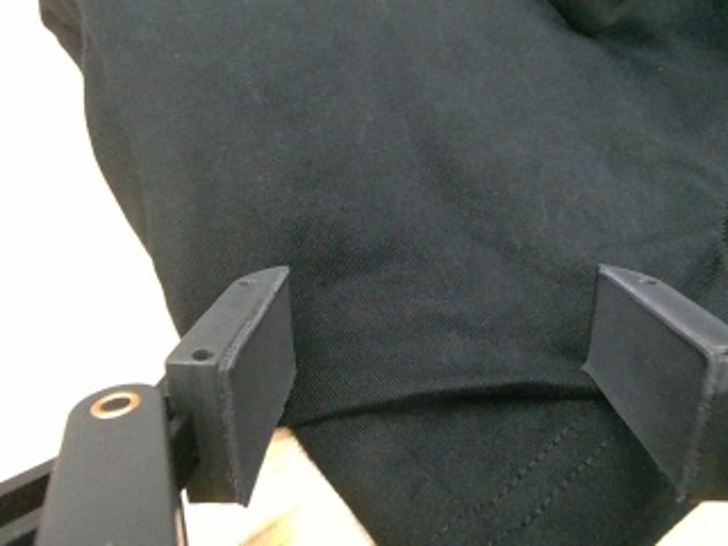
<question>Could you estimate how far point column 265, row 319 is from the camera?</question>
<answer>~8.7 centimetres</answer>
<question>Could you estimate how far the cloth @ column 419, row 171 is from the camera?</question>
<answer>~15.7 centimetres</answer>
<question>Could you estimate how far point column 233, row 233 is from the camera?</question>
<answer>~13.6 centimetres</answer>
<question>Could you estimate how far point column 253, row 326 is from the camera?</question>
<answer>~8.2 centimetres</answer>
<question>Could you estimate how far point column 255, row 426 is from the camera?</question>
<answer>~8.1 centimetres</answer>
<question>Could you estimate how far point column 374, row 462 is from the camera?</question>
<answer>~11.2 centimetres</answer>
